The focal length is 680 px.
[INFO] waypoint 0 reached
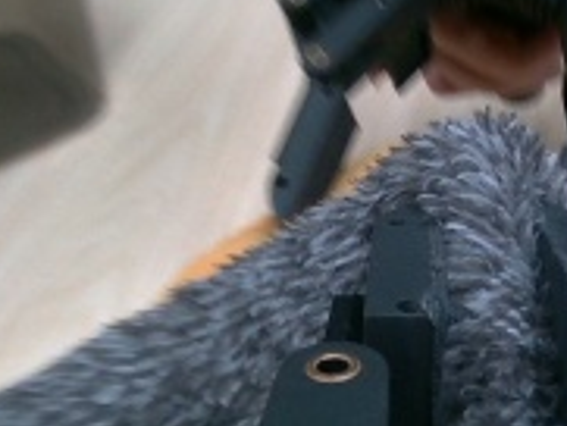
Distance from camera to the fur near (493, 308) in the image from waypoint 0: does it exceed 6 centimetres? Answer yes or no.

Yes

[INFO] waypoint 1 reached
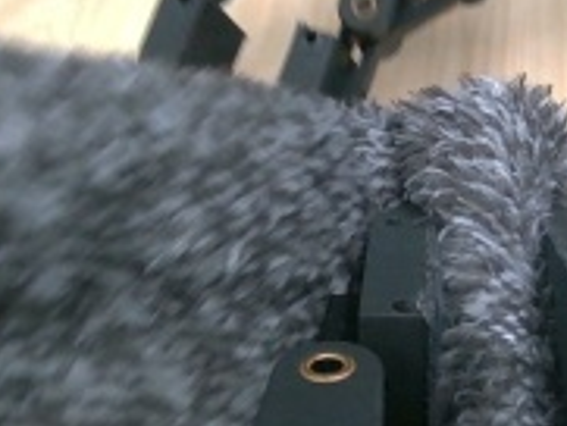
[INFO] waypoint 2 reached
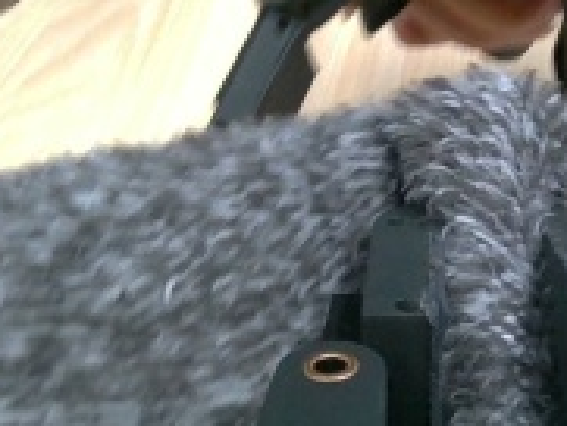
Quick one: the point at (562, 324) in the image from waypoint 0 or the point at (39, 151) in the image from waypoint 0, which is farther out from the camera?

The point at (39, 151) in the image from waypoint 0

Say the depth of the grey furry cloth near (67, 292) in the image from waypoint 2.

9.2 centimetres

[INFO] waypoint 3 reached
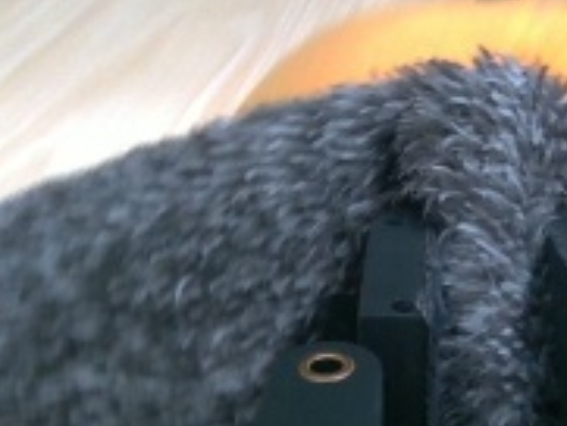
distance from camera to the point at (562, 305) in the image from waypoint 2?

7.8 centimetres

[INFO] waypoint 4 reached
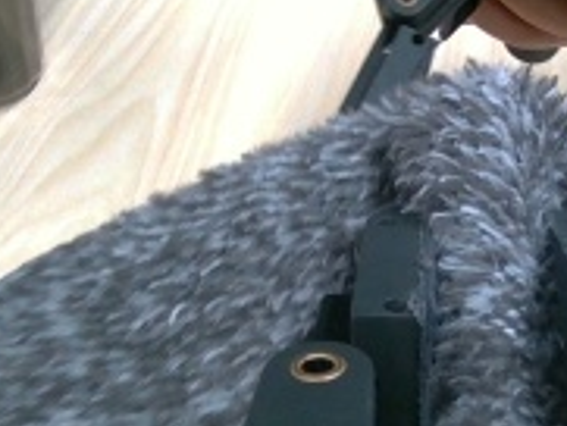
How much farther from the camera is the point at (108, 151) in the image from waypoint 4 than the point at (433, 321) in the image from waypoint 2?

22.8 centimetres

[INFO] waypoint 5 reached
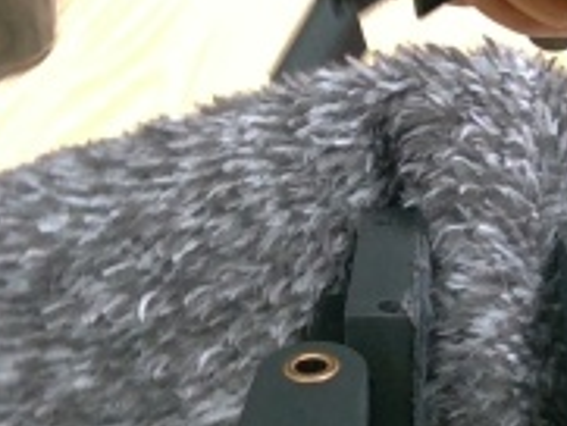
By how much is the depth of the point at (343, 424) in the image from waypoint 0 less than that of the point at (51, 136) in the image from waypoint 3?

18.3 centimetres

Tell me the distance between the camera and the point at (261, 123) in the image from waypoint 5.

11.6 centimetres

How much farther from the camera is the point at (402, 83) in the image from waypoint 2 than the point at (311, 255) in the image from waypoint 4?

21.0 centimetres

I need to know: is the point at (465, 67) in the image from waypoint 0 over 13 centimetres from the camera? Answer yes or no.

Yes

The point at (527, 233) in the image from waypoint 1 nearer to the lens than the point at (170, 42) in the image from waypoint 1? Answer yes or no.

Yes

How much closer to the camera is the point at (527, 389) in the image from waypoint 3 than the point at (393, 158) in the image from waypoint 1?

4.3 centimetres

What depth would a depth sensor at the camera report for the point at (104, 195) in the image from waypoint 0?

31.3 centimetres

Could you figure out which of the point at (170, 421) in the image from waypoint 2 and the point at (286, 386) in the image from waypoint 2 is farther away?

The point at (170, 421) in the image from waypoint 2

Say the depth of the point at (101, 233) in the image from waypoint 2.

9.4 centimetres

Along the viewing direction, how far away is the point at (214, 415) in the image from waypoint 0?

9.3 centimetres

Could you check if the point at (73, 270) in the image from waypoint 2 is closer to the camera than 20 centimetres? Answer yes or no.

Yes

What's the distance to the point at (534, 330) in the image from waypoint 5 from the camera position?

8.4 centimetres

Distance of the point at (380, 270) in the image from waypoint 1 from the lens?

8.4 centimetres

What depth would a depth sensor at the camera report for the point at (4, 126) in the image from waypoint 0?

32.3 centimetres

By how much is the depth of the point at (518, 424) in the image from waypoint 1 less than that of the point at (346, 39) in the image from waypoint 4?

28.6 centimetres

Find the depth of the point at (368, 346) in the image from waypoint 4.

7.6 centimetres

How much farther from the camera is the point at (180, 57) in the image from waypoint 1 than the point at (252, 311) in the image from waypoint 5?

3.4 centimetres

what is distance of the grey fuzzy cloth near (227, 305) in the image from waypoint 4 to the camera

10.1 centimetres

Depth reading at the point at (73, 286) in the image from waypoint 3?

10.0 centimetres

